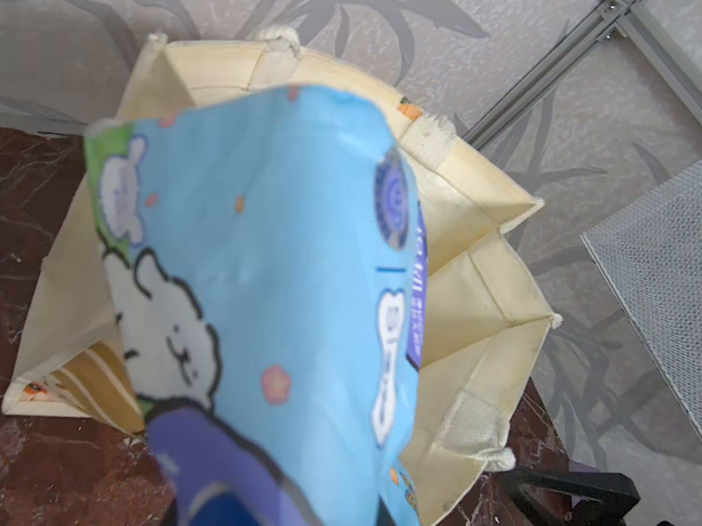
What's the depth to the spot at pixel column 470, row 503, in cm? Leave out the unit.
58.6

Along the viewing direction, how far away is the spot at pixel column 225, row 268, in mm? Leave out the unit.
63

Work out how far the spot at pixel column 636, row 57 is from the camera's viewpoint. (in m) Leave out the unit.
0.704

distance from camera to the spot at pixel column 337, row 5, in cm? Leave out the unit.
54.5

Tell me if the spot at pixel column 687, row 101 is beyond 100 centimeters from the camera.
No.

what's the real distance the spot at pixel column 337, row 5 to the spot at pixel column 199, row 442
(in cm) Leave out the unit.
57.8

